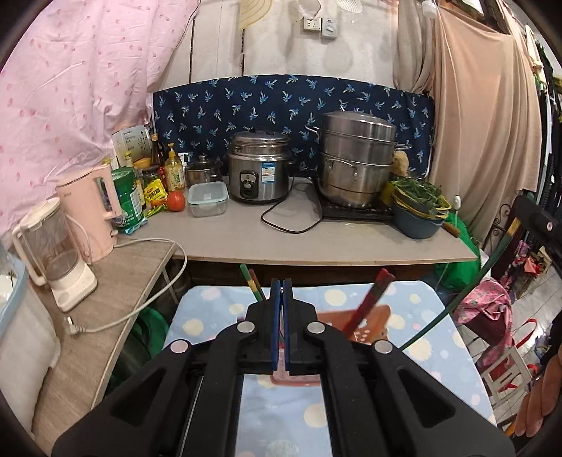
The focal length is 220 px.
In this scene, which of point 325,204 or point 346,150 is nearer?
point 346,150

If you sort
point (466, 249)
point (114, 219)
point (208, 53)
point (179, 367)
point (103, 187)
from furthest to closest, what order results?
point (208, 53)
point (466, 249)
point (114, 219)
point (103, 187)
point (179, 367)

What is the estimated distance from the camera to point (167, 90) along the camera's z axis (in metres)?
0.805

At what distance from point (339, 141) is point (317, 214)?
0.271 metres

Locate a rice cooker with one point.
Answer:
(258,169)

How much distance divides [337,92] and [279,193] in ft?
1.804

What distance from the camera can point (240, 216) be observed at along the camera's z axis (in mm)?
748

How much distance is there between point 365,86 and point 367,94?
0.041 metres

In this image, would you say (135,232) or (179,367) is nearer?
(179,367)

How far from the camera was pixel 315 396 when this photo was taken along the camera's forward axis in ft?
0.940

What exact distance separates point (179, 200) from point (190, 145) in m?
0.419

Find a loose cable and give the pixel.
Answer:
(141, 308)

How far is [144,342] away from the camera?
517mm

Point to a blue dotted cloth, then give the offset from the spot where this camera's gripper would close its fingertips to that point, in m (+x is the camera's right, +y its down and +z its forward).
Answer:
(218,316), offset (-0.140, 0.162, 0.306)

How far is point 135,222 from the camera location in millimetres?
616

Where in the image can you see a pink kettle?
(93,211)

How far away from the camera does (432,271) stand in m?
0.798

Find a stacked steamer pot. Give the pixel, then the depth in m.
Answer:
(357,158), 0.638 m

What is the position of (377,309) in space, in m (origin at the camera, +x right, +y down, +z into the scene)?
(0.148, 0.126, 0.296)

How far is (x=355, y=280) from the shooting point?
62.2 cm

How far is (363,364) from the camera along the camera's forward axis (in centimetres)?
6.2

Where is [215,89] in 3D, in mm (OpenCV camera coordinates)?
(-306, -645, 820)

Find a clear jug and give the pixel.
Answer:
[53, 246]
